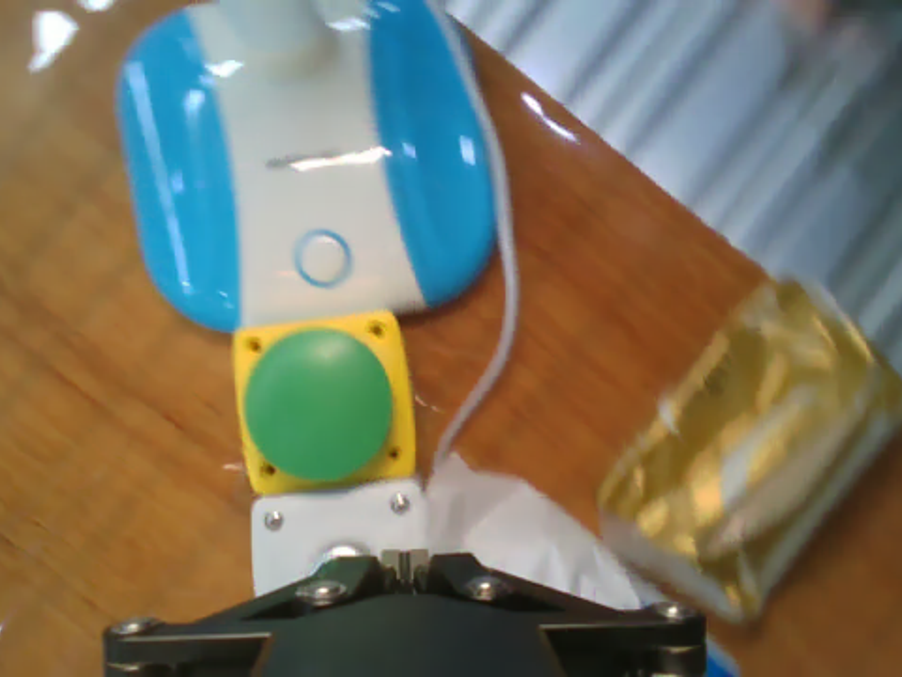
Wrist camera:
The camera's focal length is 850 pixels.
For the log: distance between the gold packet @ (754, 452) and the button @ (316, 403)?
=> 0.196m
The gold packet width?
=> 0.093m
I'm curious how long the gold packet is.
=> 0.149m
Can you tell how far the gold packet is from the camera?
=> 0.379m
